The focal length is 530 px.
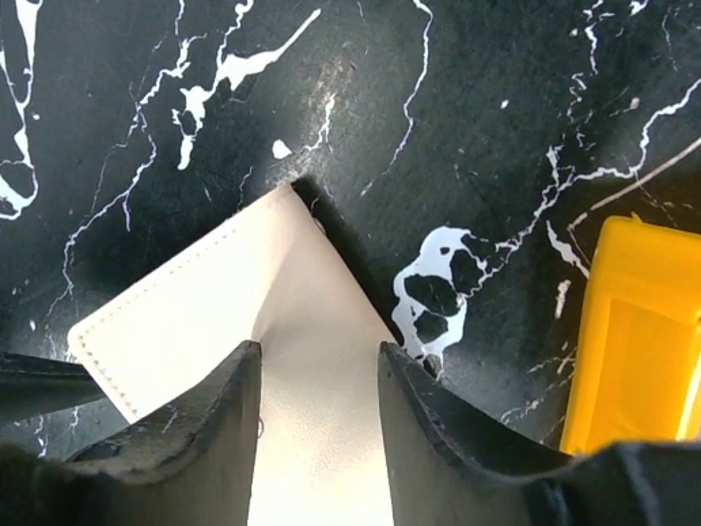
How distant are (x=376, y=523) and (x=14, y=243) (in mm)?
169

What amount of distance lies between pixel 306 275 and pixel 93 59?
100 millimetres

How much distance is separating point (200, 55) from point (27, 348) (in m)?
0.144

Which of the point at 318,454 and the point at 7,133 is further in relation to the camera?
the point at 7,133

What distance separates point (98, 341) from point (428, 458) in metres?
0.106

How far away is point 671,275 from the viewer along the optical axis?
0.103 metres

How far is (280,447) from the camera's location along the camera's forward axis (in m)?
0.153

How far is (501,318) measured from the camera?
0.511ft

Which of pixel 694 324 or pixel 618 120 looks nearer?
pixel 694 324

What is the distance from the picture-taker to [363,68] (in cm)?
14.7

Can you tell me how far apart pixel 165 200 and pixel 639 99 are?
0.140m

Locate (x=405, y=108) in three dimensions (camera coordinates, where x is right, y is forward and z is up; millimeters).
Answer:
(15, 147, 42)

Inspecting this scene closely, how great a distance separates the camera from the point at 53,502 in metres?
0.040

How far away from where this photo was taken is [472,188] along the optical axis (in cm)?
14.8

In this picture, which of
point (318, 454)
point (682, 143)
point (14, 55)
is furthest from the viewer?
point (14, 55)

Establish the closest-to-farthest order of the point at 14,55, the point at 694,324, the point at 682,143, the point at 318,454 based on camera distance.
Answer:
the point at 694,324 < the point at 682,143 < the point at 318,454 < the point at 14,55

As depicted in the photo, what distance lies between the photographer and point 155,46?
162 mm

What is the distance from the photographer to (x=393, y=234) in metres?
0.158

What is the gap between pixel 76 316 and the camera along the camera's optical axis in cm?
20.1

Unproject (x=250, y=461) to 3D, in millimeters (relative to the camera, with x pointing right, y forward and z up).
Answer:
(-23, 121, -46)

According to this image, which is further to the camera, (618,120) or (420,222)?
(420,222)

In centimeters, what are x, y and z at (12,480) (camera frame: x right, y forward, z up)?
(-2.4, 3.5, -1.5)

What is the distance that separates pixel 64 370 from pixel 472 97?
0.485 ft
